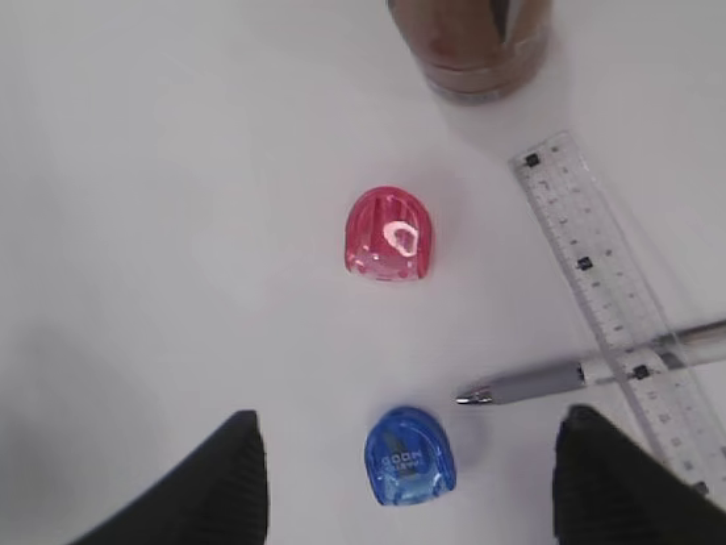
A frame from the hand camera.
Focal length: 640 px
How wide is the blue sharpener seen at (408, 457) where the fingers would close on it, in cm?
Just about 3.8 cm.
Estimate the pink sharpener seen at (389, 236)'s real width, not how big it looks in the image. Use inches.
About 1.5 in, judging by the image.
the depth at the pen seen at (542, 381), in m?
Roughly 0.278 m.
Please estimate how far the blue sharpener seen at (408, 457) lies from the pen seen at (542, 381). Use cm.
They're about 6.7 cm apart.
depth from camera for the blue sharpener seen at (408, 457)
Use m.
The camera is 0.280 m from the blue sharpener seen at (408, 457).
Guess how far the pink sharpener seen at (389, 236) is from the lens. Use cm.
27.8 cm from the camera.
